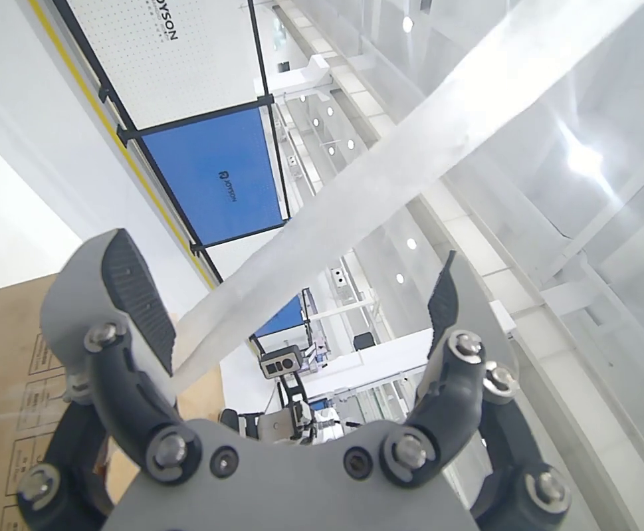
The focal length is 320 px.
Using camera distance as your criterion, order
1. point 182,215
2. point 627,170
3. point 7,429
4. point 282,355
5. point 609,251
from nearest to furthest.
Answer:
point 7,429 < point 282,355 < point 182,215 < point 627,170 < point 609,251

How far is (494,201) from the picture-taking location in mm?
6243

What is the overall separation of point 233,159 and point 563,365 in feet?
19.466

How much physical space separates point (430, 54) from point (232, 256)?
485.6 centimetres

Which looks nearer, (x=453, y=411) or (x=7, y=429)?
(x=453, y=411)

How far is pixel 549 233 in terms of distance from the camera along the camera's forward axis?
5430 millimetres

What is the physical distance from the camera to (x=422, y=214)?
7520mm

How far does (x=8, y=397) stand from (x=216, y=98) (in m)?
2.422

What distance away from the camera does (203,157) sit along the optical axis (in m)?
2.488

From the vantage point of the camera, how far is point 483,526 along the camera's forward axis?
0.069 m

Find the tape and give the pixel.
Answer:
(391, 152)

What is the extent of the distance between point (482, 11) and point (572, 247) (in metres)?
3.700

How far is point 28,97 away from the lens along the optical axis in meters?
1.209

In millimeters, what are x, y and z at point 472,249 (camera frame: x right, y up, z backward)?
(3167, 351, -6995)

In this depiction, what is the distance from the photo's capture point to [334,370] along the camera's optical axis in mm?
6140

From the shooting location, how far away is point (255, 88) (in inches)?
85.79

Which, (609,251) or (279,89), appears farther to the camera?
(279,89)

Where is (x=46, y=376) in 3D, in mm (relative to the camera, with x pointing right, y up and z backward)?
(-196, -81, -208)
